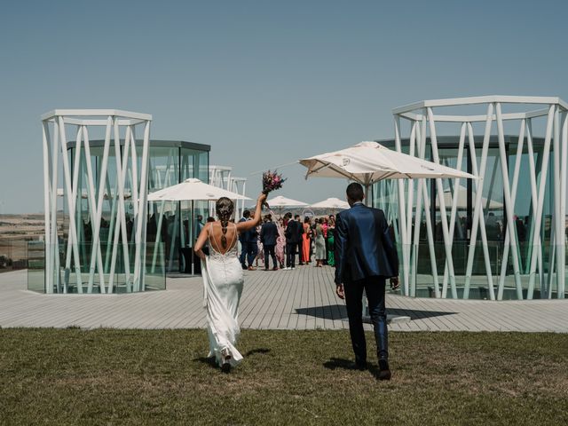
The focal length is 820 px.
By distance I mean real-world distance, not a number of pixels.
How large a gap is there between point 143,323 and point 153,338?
1856mm

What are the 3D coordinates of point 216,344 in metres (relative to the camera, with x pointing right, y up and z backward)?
(-0.68, -1.34, -8.37)

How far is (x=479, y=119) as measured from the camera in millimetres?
17469

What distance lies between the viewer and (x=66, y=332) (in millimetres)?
10992

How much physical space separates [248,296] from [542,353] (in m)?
8.00

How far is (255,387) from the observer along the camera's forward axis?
7.50 meters

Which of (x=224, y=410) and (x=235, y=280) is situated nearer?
(x=224, y=410)

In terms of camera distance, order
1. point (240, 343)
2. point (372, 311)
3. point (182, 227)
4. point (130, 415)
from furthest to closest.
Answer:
1. point (182, 227)
2. point (240, 343)
3. point (372, 311)
4. point (130, 415)

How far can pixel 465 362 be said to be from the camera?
8648 mm

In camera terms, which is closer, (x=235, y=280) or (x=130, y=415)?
(x=130, y=415)

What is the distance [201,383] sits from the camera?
303 inches

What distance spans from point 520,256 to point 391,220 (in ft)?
27.3

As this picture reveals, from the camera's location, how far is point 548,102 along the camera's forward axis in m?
15.5

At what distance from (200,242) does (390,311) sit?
601 cm

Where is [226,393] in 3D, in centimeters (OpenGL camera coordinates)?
(-50, -159, -725)

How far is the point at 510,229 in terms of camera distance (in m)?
15.6

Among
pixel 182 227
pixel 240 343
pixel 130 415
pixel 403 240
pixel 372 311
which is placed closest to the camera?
pixel 130 415

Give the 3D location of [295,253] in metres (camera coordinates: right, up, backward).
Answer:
(0.36, -1.31, -26.66)

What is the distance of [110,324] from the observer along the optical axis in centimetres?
1207

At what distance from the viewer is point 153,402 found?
693 cm

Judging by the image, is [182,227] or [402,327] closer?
[402,327]

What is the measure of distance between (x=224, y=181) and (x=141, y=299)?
99.8ft

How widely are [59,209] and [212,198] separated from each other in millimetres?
3759
